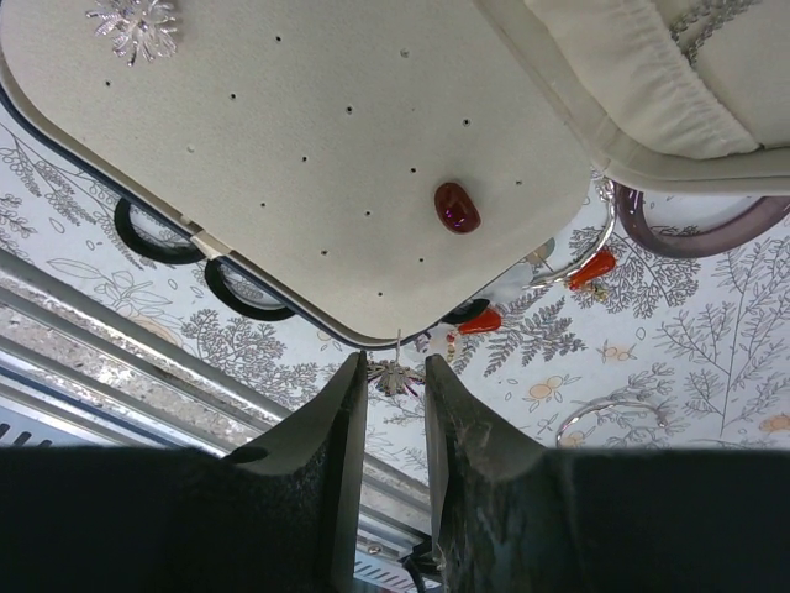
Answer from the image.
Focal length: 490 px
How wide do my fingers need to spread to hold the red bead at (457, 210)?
1.1 cm
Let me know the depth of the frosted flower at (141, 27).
12.0 cm
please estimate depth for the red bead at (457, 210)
15.0 cm
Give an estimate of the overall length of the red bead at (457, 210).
1.7 cm
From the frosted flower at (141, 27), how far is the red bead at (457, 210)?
9.7 cm
